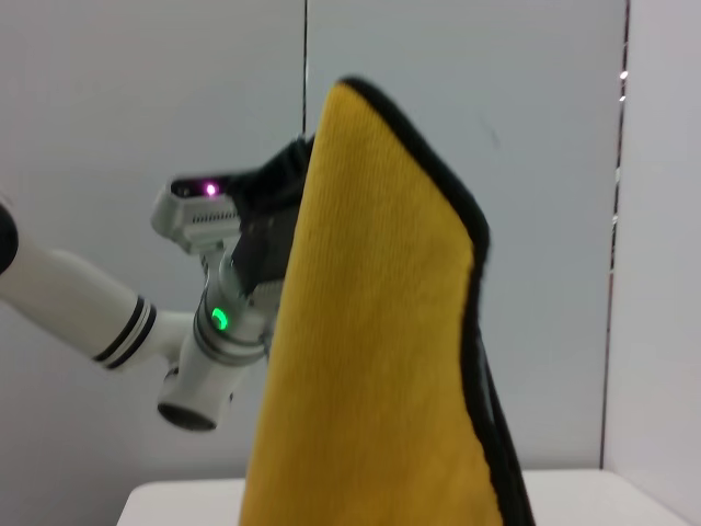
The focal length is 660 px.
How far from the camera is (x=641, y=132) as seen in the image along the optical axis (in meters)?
0.78

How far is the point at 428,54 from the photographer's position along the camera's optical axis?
78.6 centimetres

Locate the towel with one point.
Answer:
[371, 330]

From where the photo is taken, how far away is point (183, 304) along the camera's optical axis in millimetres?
755

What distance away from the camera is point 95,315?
1.419 ft

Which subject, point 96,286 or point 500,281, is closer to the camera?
point 96,286

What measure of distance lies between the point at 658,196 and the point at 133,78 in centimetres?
59.5

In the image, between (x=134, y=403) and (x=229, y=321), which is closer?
(x=229, y=321)

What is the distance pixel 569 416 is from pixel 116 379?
0.54 metres

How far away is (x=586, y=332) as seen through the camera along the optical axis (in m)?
0.83

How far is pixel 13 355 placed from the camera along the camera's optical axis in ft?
2.38

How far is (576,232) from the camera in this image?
0.83 m

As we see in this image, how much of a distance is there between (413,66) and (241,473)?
0.52m

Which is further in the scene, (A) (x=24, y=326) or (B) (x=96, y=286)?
(A) (x=24, y=326)

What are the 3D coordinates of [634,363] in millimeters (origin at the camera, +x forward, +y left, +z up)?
(774, -320, -114)

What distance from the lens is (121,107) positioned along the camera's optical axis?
73.2 centimetres

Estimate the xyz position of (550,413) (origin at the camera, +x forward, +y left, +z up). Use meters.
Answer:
(0.831, -0.240, -0.186)

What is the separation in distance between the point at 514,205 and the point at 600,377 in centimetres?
24.3
